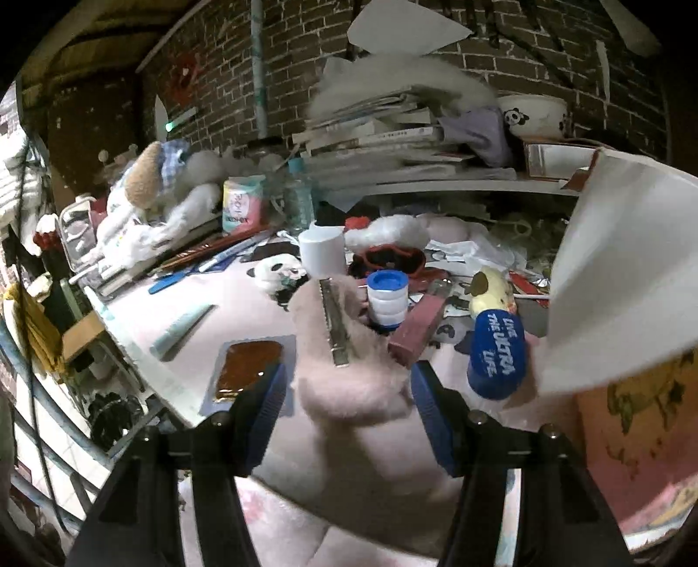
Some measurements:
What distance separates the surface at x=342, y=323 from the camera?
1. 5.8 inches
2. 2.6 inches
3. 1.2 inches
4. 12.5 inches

1.

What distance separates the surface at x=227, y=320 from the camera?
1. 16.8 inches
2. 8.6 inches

2.

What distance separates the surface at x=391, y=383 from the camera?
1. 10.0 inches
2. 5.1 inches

2.

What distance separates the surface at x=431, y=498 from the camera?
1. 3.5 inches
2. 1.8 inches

1.

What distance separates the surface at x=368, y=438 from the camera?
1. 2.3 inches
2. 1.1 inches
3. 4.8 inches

3.

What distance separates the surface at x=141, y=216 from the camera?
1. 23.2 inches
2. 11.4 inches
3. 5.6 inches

2.

